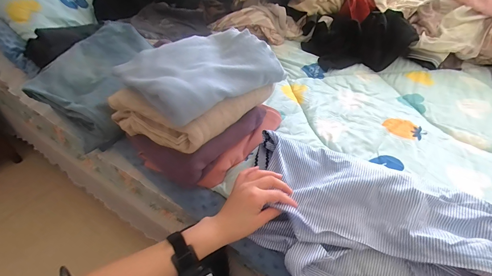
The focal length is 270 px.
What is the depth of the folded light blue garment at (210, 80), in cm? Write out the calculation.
Edge pixels: (144, 96), (265, 42)
Actual size ≈ 26.4 cm
Size in the image = √((265 − 144)² + (96 − 42)²) = 133 px
Depth = focal length × actual size / size in the image = 270 × 26.4 / 133 = 53.6 cm
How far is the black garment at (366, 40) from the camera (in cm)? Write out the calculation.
Edge pixels: (302, 49), (418, 34)
Actual size ≈ 39.1 cm
Size in the image = √((418 − 302)² + (49 − 34)²) = 117 px
Depth = focal length × actual size / size in the image = 270 × 39.1 / 117 = 90.2 cm
